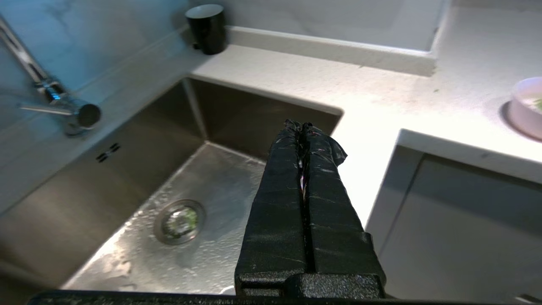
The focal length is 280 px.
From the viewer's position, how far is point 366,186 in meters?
0.39

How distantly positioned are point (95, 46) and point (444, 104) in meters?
0.70

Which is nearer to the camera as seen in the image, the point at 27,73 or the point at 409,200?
the point at 27,73

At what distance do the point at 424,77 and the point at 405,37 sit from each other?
88 mm

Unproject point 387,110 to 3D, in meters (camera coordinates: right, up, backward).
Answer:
(0.207, 0.081, -0.494)

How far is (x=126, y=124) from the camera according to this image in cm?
57.2

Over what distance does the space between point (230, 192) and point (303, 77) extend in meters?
0.32

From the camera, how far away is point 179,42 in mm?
743

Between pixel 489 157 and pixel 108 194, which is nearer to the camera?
pixel 489 157

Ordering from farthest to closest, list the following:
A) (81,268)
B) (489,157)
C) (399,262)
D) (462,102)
(399,262)
(81,268)
(462,102)
(489,157)

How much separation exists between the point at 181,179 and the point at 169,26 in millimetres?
400

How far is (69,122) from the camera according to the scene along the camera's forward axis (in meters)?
0.48

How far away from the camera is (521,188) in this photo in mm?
441

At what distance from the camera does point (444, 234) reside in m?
0.61

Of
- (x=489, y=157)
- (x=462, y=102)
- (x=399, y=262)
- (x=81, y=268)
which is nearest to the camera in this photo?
(x=489, y=157)

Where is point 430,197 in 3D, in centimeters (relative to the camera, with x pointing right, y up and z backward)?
(31.9, -8.4, -55.5)

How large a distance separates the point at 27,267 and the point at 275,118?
0.54 meters

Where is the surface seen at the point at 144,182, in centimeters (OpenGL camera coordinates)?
(-30.3, -6.5, -65.4)

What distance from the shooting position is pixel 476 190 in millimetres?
488

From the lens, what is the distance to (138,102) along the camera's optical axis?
605 millimetres

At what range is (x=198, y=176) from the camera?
0.72m

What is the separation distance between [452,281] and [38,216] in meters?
0.94

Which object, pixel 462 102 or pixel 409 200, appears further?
pixel 409 200
